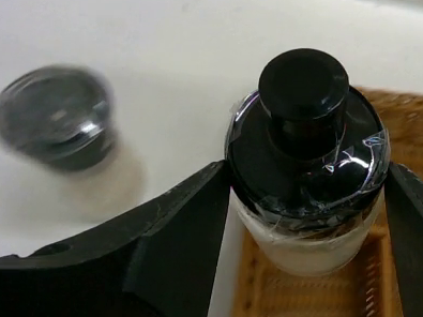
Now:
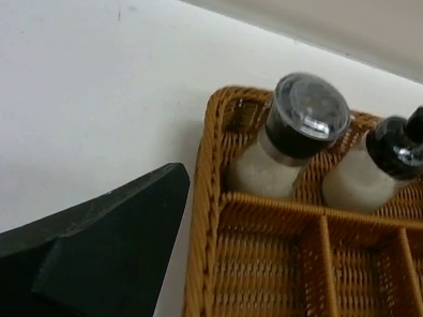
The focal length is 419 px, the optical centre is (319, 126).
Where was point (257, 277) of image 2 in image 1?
[318, 293]
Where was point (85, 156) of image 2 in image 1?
[152, 167]
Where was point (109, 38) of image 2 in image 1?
[176, 34]
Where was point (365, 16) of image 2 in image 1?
out of view
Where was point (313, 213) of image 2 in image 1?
[372, 233]
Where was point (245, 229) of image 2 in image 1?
hidden
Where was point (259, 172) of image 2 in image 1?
hidden
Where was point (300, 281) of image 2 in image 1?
[364, 297]
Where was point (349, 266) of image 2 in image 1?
out of view
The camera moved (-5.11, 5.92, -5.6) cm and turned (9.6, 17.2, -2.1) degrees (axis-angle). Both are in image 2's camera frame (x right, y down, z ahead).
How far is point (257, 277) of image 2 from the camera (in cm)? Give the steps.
In image 1: (318, 293)
Lens distortion: small
With the camera's turn undone = (318, 293) rotated by (-9.6, -17.2, 2.1) degrees = (173, 391)
Shift in y = 391 - 277 = 114 px
Pixels from centre = 391 - 126 = 265 px
Depth = (focal length × move down - pixels from centre × move ahead) / shift = (419 × 5.92 - 265 × (-5.6)) / 114 = (2480.48 - (-1484)) / 114 = 3964.48 / 114 = 34.8 cm
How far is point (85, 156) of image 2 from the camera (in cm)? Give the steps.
In image 1: (152, 167)
Lens distortion: small
With the camera's turn undone = (152, 167) rotated by (-9.6, -17.2, 2.1) degrees = (-33, 246)
Shift in x = -33 - 85 = -118 px
Pixels from centre = -33 - 319 = -352 px
Depth = (focal length × move right - pixels from centre × move ahead) / shift = (419 × (-5.11) - (-352) × (-5.6)) / (-118) = (-2141.09 - 1971.2) / (-118) = -4112.29 / (-118) = 34.8 cm
